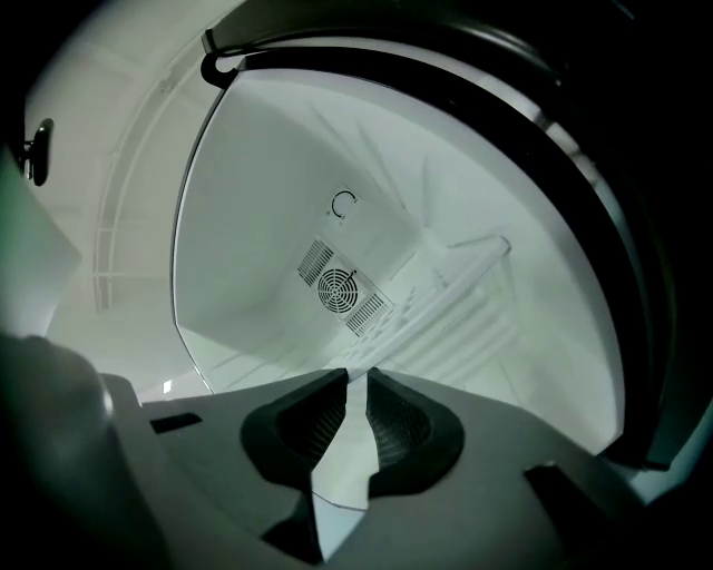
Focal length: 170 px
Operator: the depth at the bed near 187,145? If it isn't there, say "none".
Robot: none
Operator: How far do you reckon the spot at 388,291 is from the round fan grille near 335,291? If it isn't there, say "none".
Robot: 92 mm
